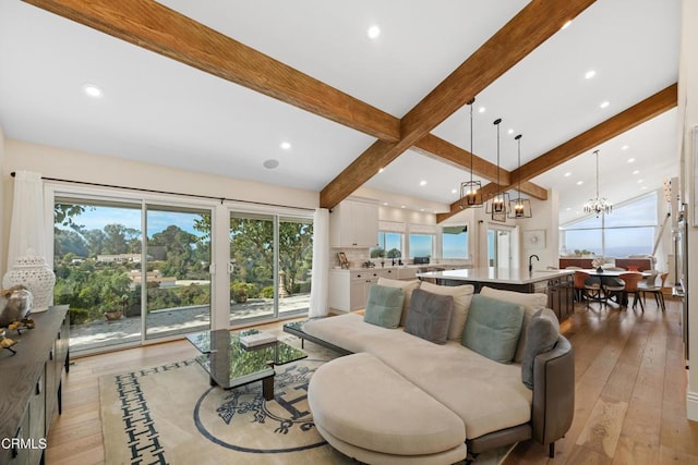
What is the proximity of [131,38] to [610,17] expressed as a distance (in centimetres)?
471

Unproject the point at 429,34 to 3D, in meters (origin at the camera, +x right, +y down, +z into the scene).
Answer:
(0.81, -1.99, 3.15)

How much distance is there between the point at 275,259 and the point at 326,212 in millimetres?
1367

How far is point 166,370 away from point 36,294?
1.40 m

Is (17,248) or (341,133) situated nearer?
(17,248)

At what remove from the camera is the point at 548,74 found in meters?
4.25

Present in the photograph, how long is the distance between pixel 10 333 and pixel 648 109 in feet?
28.8

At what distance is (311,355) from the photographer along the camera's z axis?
388 centimetres

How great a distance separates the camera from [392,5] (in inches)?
109

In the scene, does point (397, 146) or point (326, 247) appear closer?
point (397, 146)

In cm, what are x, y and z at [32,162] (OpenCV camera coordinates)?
(-359, -79, 355)

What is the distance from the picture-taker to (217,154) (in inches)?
177

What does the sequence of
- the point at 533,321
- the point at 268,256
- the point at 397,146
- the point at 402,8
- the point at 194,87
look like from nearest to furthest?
the point at 533,321, the point at 402,8, the point at 194,87, the point at 397,146, the point at 268,256

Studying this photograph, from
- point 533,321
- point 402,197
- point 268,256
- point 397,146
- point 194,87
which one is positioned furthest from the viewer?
point 402,197

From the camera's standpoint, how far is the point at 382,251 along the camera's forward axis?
795cm

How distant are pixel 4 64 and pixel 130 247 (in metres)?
2.31

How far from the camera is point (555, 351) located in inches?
80.0

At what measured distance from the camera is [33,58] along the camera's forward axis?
268 cm

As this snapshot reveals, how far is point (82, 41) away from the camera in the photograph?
2643 mm

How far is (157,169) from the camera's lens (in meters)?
4.40

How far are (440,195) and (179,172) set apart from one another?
6.19m

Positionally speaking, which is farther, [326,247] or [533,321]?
[326,247]

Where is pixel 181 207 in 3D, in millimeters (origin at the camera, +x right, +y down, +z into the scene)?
(-2536, -380, 4746)
